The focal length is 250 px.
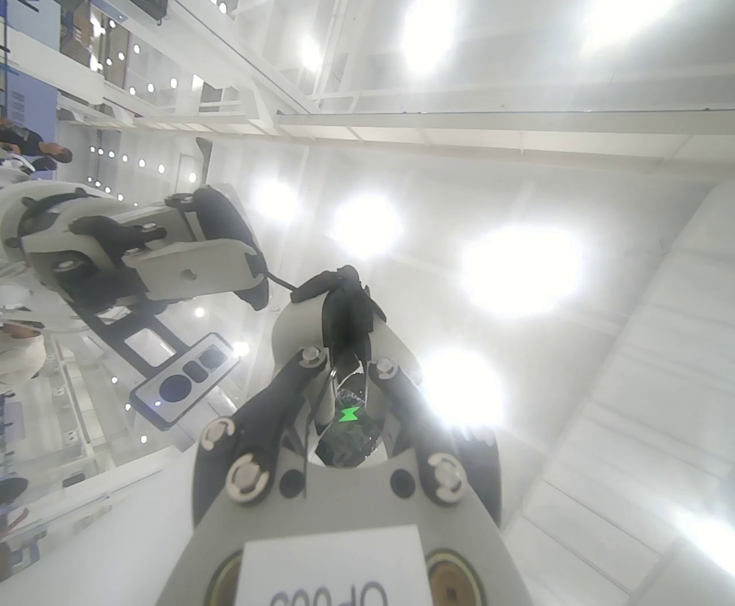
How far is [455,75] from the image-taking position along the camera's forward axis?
2.547 metres

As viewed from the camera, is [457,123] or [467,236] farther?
[467,236]

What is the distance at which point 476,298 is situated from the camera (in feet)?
7.935

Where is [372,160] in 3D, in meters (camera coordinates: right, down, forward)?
(0.235, -1.700, 3.092)

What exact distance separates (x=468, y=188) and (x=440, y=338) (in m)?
1.516

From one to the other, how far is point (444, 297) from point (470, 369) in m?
0.737

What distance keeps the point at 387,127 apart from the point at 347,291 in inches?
99.63

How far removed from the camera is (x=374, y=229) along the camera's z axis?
2.921 meters

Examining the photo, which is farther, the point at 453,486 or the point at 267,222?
the point at 267,222

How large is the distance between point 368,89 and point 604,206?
269.0 cm

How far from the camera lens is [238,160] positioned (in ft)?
14.991

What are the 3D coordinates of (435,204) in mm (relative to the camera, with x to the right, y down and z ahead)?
(863, -1014, 2689)

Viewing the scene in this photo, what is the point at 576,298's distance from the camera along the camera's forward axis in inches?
78.77

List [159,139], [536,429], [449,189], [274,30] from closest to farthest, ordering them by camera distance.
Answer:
[536,429] → [449,189] → [274,30] → [159,139]

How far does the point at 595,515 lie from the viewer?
1829mm

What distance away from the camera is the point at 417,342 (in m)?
2.821

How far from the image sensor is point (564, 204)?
2.061m

